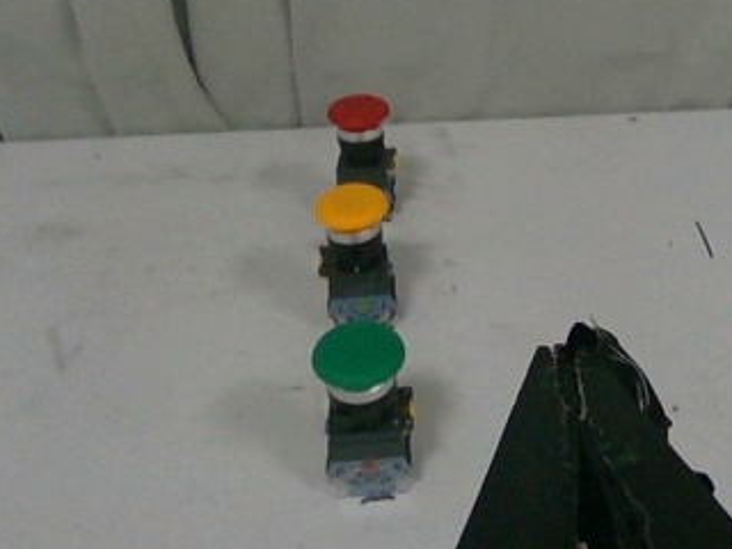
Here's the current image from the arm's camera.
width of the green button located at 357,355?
3.6 centimeters.

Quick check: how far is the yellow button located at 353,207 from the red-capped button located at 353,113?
10.8 centimeters.

